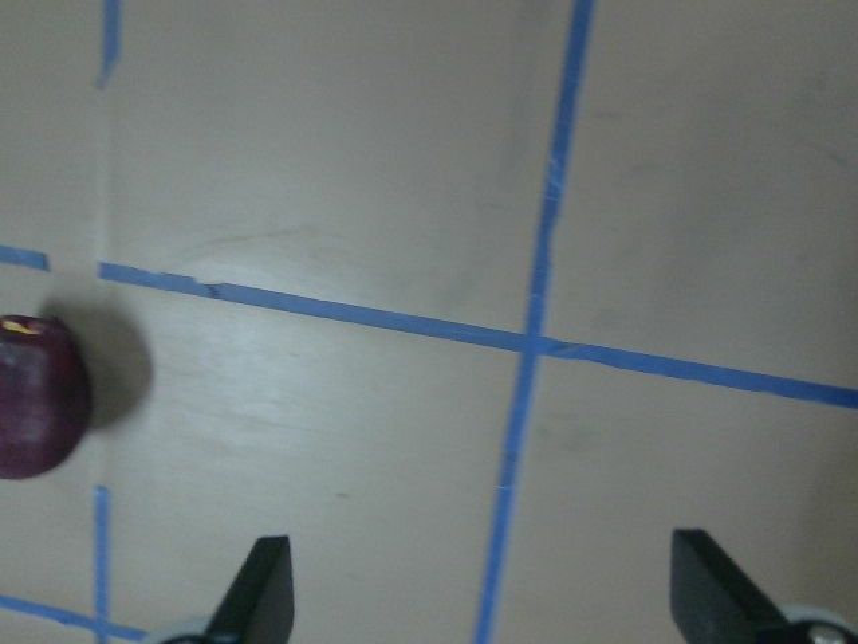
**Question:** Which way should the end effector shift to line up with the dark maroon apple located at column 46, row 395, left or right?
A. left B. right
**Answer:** A.

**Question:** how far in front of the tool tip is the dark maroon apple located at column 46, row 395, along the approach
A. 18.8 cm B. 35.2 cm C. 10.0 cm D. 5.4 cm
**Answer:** A.

